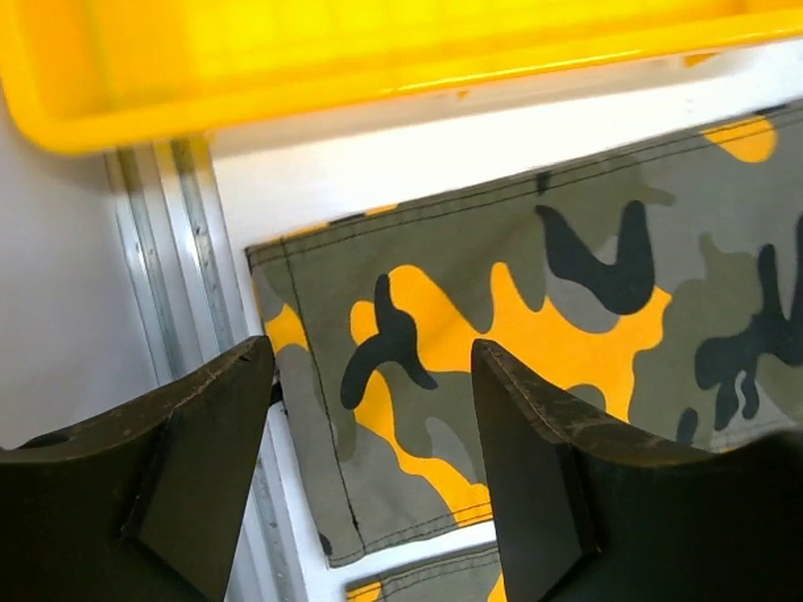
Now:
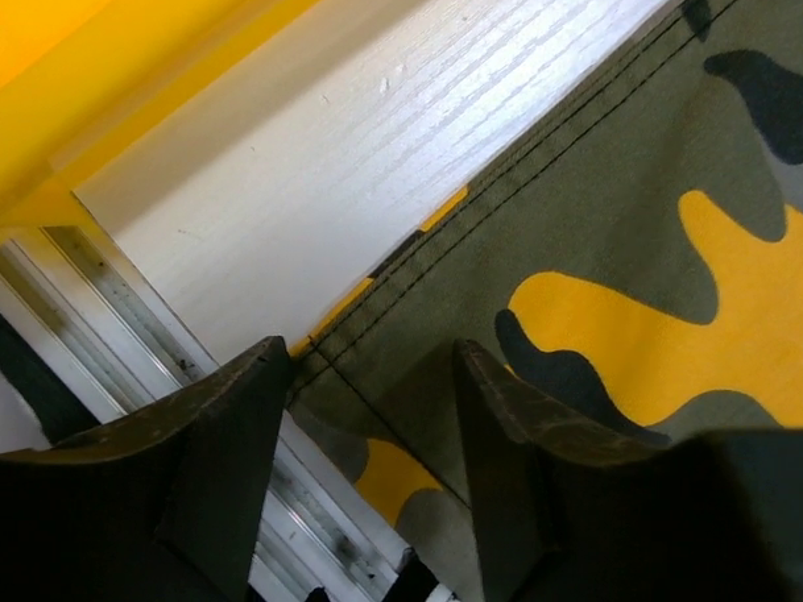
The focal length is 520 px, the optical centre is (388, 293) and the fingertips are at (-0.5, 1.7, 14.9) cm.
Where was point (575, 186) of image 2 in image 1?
[449, 232]
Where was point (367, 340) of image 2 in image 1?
[310, 253]
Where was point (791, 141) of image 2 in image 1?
[560, 265]
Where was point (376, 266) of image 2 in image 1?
[333, 219]
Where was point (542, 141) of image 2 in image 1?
[444, 202]
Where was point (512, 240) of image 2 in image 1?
[406, 242]
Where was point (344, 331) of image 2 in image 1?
[301, 243]
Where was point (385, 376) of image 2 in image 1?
[310, 275]
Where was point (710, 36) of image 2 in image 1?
[543, 195]
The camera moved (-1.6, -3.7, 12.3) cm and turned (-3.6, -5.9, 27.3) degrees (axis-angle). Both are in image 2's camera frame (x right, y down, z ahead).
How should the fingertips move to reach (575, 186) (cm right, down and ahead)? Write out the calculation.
Same point in image 1: (449, 232)
Lens distortion: small
Corrected for the turn = (449, 232) rotated by (3.6, 5.9, -27.3) degrees = (459, 164)
Parallax in x = 459 - 575 = -116 px
Pixels from centre = 459 - 388 = 71 px
Depth = (focal length × move right - pixels from centre × move ahead) / parallax = (520 × (-1.6) - 71 × 12.3) / (-116) = (-832 - 873.3) / (-116) = -1705.3 / (-116) = 14.7 cm
Right of the camera = (x - centre x) × depth / focal length = (575 - 388) × 14.7 / 520 = 5.3 cm
Down from the camera = (y - centre y) × depth / focal length = (186 - 293) × 14.7 / 520 = -3.0 cm
Offset = (right, down, depth) - fingertips = (5.3, -3.0, 14.7) - (-0.5, 1.7, 14.9) = (5.8, -4.7, -0.2) cm
Between the fingers? no
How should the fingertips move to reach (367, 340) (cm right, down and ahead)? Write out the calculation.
Same point in image 1: (310, 253)
Lens distortion: small
Corrected for the turn = (310, 253) rotated by (3.6, 5.9, -27.3) degrees = (345, 249)
Parallax in y = 249 - 340 = -91 px
Pixels from centre = 249 - 293 = -44 px
Depth = (focal length × move down - pixels from centre × move ahead) / parallax = (520 × (-3.7) - (-44) × 12.3) / (-91) = (-1924 - (-541.2)) / (-91) = -1382.8 / (-91) = 15.2 cm
Right of the camera = (x - centre x) × depth / focal length = (367 - 388) × 15.2 / 520 = -0.6 cm
Down from the camera = (y - centre y) × depth / focal length = (340 - 293) × 15.2 / 520 = 1.4 cm
Offset = (right, down, depth) - fingertips = (-0.6, 1.4, 15.2) - (-0.5, 1.7, 14.9) = (-0.1, -0.3, 0.3) cm
Between the fingers? yes
